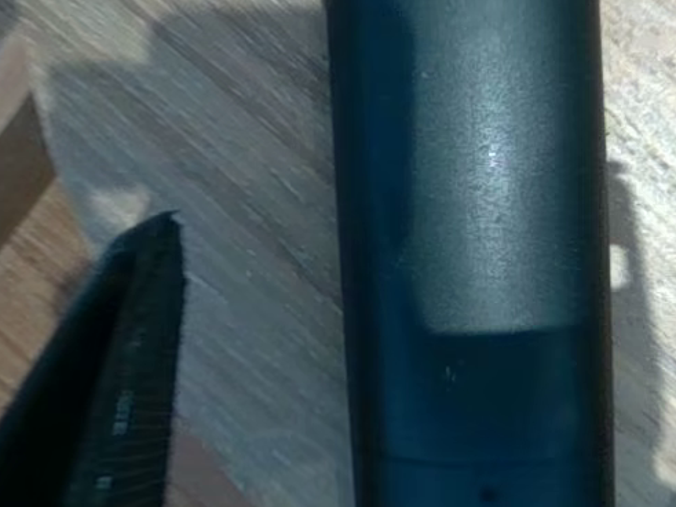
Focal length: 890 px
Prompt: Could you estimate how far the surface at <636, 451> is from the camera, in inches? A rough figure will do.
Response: 7 in

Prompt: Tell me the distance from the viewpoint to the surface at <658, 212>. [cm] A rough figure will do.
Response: 17 cm

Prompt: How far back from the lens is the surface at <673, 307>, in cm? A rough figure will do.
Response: 17 cm

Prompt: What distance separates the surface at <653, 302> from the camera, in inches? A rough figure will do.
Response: 7 in

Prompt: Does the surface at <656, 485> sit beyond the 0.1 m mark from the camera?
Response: yes

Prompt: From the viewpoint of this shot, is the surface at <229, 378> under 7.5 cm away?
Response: no

